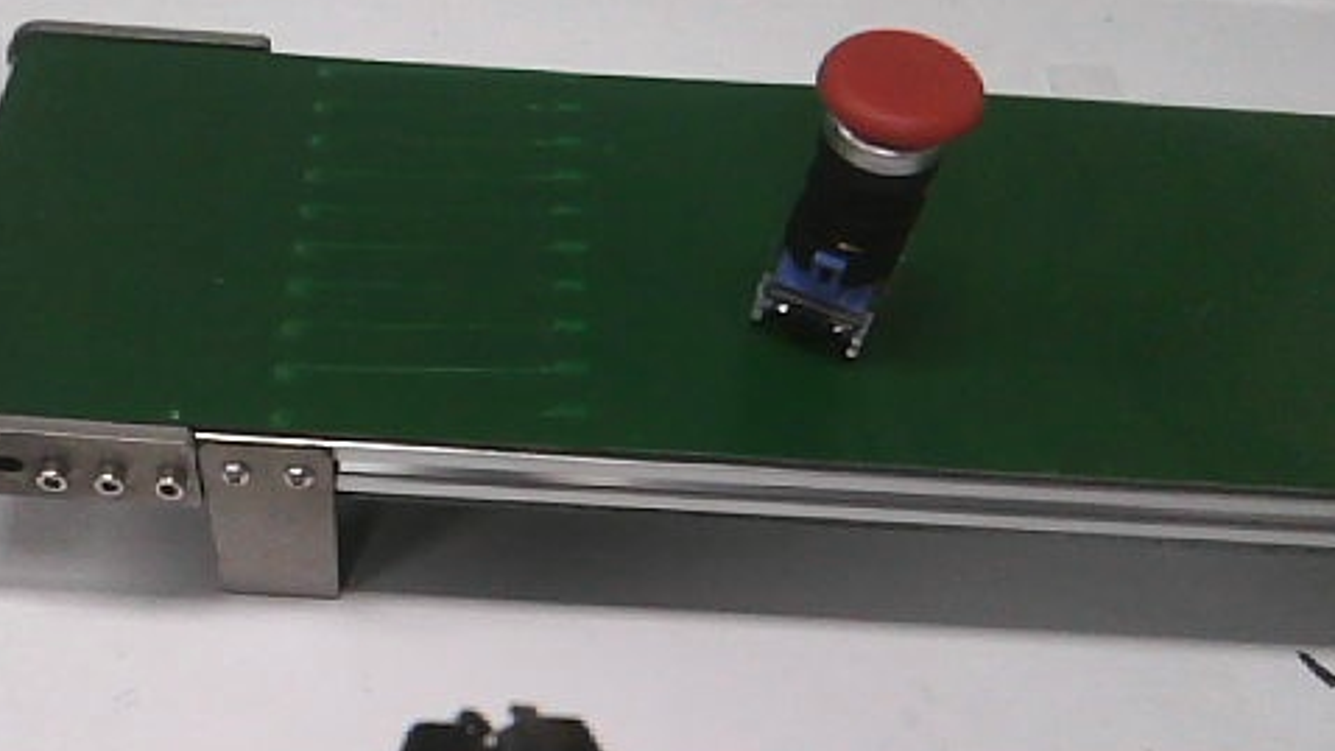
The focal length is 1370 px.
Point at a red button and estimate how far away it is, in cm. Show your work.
Pixel: (897, 90)
Endpoints: (819, 90), (981, 90)
Span in pixels = 981 − 819 = 162 px
Real span ≈ 3.6 cm
Depth = focal length × real span ÷ span in pixels = 1370 × 3.6 ÷ 162 = 30.4 cm
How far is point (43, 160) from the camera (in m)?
0.39
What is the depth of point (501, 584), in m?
0.40
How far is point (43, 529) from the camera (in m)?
0.40
